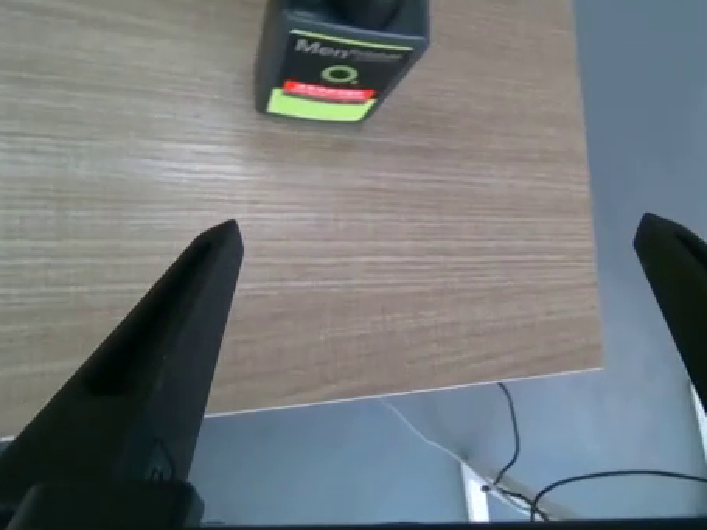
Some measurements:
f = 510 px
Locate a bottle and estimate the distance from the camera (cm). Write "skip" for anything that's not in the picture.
345,44, 19.8 cm

